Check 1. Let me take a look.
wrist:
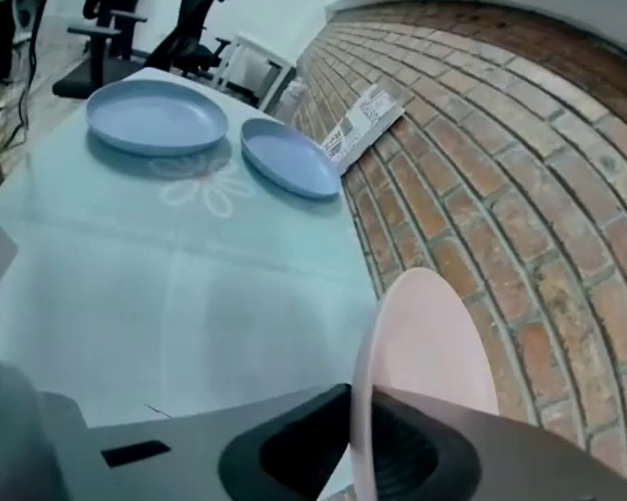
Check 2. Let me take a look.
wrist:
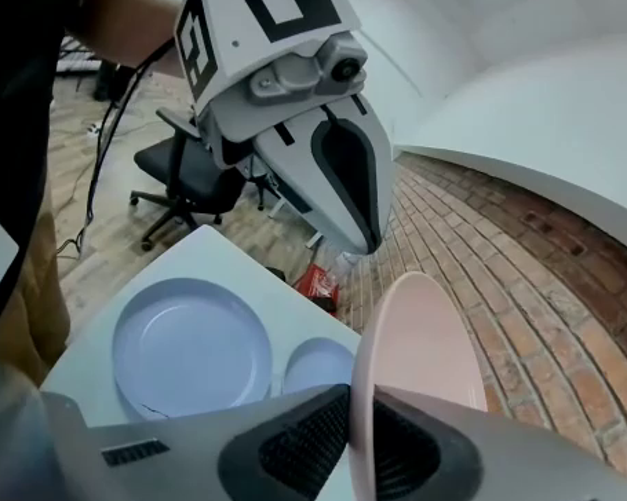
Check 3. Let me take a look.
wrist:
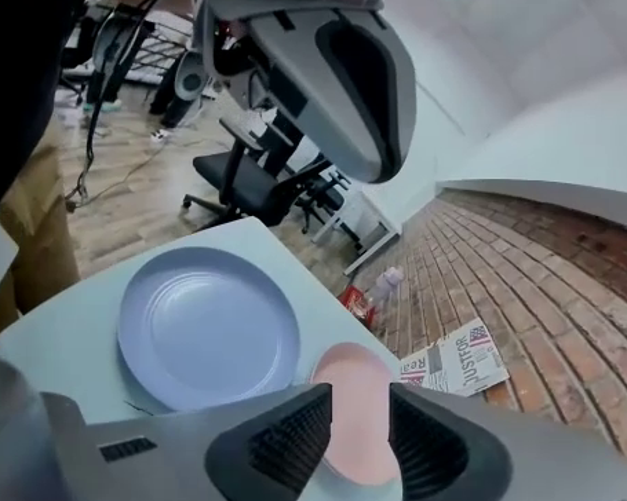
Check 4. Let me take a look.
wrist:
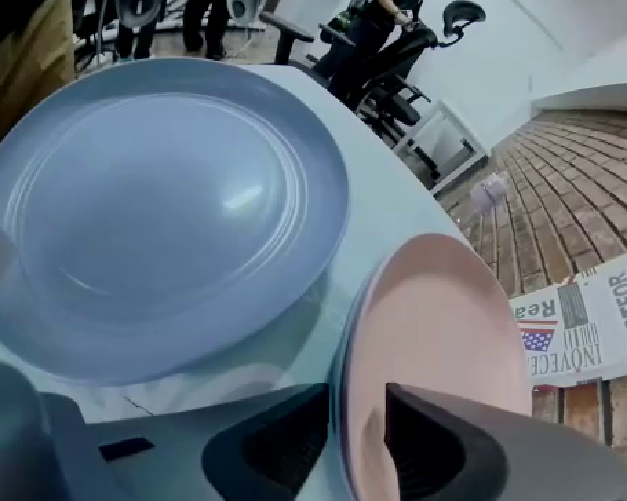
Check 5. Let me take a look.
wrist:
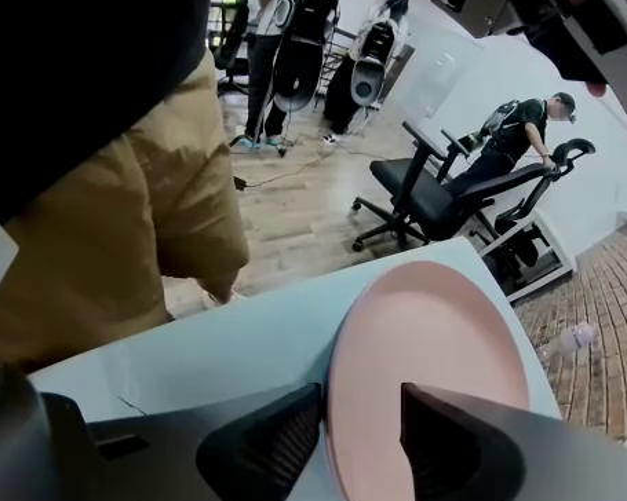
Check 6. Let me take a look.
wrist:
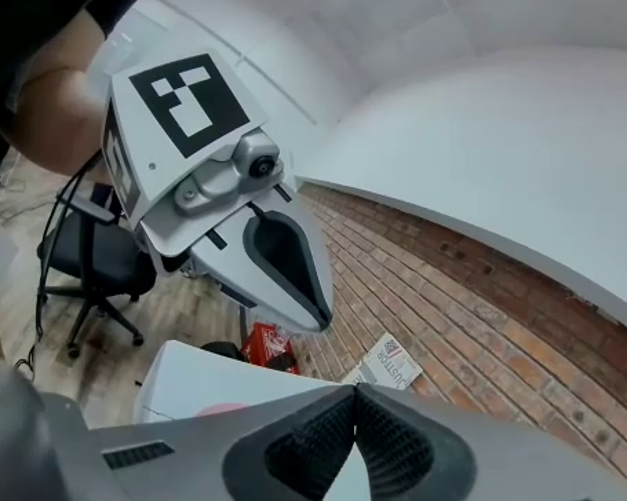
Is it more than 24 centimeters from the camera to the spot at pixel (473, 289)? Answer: Yep.
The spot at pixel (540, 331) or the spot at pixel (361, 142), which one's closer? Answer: The spot at pixel (540, 331).
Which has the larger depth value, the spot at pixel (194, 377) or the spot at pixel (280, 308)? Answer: The spot at pixel (194, 377).
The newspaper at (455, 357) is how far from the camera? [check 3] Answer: 38.3 centimeters.
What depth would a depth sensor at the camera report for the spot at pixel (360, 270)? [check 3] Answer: 242.5 centimeters.
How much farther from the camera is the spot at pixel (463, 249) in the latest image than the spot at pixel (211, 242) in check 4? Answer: 54.2 centimeters.
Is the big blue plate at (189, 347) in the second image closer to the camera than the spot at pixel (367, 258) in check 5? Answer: Yep.
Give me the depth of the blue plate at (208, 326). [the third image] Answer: 28.9 centimeters.
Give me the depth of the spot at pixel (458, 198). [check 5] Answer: 88.7 centimeters.
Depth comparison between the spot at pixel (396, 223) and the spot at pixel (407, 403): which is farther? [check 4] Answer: The spot at pixel (396, 223).
